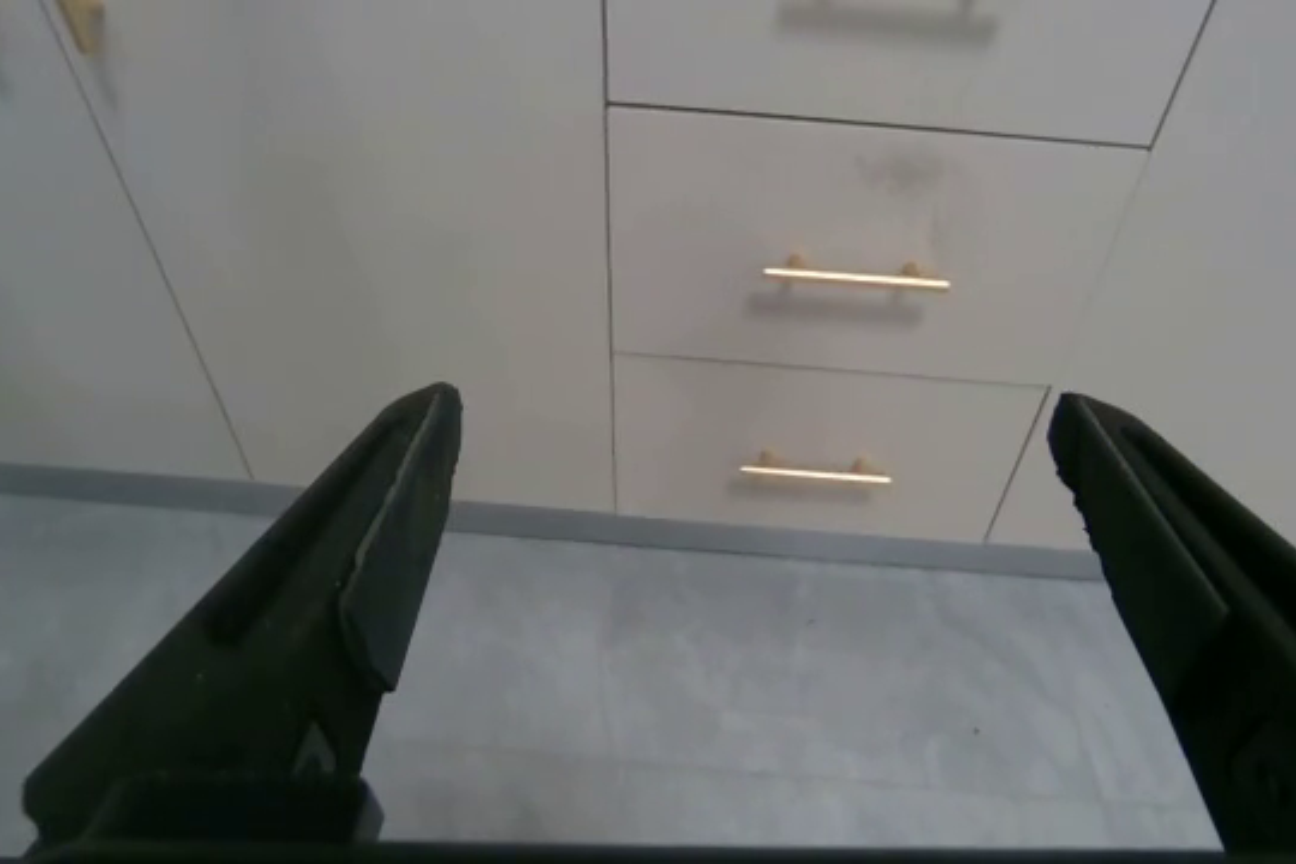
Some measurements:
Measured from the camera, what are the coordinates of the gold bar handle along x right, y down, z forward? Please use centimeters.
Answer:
[6.6, -11.7, 57.1]
